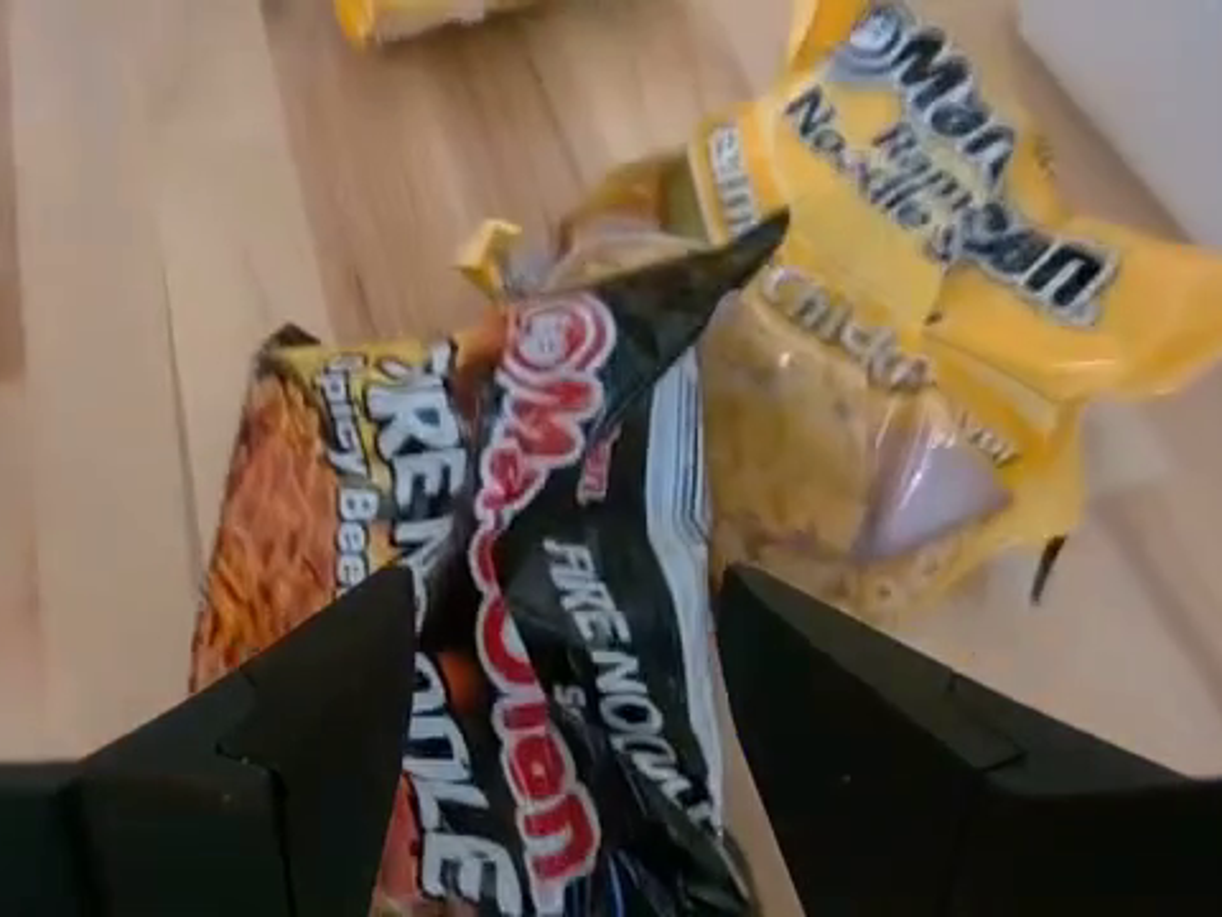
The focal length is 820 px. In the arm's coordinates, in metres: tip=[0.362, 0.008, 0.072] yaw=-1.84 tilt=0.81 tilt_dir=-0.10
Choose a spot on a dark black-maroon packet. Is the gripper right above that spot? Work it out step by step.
Dark black-maroon packet: pixel (574, 574)
Where the gripper would land: (580, 627)
Gap right in the image ≈ -0.001 m
Gap up in the image ≈ 0.008 m
Image right, in the arm's axes = (cos(yaw), sin(yaw)) = (cos(-1.84), sin(-1.84)) = (-0.266, -0.964)
Image up, in the arm's axes = (-sin(yaw), cos(yaw)) = (0.964, -0.266)
Move = gap right · image right + gap up · image up = -0.001 · (-0.266, -0.964) + 0.008 · (0.964, -0.266) = (0.008, -0.001) m
Goal = tip + move = (0.362, 0.008) + (0.008, -0.001) = (0.370, 0.007) m
Length of the move = √(0.008² + (-0.001)²) = 0.008 m
Lined up (within 0.02 m)? 0.008 < 0.02, so yes
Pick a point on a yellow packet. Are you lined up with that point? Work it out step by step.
Yellow packet: pixel (917, 332)
Where the gripper would land: (580, 627)
Gap right in the image ≈ 0.064 m
Gap up in the image ≈ 0.058 m
Image right, in the arm's axes = (cos(yaw), sin(yaw)) = (cos(-1.84), sin(-1.84)) = (-0.266, -0.964)
Image up, in the arm's axes = (-sin(yaw), cos(yaw)) = (0.964, -0.266)
Move = gap right · image right + gap up · image up = 0.064 · (-0.266, -0.964) + 0.058 · (0.964, -0.266) = (0.039, -0.077) m
Goal = tip + move = (0.362, 0.008) + (0.039, -0.077) = (0.401, -0.069) m
Length of the move = √(0.039² + (-0.077)²) = 0.086 m
Lined up (within 0.02 m)? 0.086 ≥ 0.02, so no
